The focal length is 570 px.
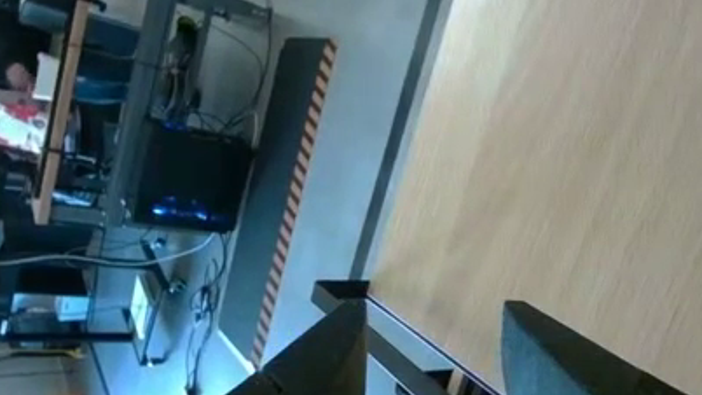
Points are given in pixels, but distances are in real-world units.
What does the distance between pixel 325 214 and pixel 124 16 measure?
1842 millimetres

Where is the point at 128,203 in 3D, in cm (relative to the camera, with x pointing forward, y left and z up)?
(268.5, 102.3, -3.2)

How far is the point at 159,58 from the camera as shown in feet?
9.413

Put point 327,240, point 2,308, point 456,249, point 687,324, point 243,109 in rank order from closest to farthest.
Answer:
point 687,324, point 456,249, point 327,240, point 243,109, point 2,308

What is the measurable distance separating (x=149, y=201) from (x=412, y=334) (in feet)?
8.670

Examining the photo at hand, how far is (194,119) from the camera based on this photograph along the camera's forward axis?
3129 mm

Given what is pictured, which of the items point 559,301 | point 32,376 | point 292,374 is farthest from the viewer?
point 32,376

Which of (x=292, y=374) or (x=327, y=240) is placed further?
(x=327, y=240)

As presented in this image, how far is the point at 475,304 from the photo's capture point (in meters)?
0.237

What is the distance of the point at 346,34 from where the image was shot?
7.703 feet

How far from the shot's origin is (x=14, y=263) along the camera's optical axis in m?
3.587

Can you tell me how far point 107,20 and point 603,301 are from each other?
3475 mm

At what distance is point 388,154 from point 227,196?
3.937 feet

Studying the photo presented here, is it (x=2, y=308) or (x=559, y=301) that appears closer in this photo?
(x=559, y=301)

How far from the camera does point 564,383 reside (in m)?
0.073

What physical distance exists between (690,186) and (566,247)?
0.048 metres

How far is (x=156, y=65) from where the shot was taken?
285.8 centimetres

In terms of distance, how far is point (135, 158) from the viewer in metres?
2.681

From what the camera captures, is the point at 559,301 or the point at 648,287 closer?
the point at 648,287

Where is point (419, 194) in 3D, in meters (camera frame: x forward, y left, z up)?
(0.277, -0.034, 0.001)

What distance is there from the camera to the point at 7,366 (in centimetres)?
445.4

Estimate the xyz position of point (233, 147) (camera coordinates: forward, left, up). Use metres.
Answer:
(2.874, 0.579, 0.243)

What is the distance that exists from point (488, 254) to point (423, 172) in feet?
0.194
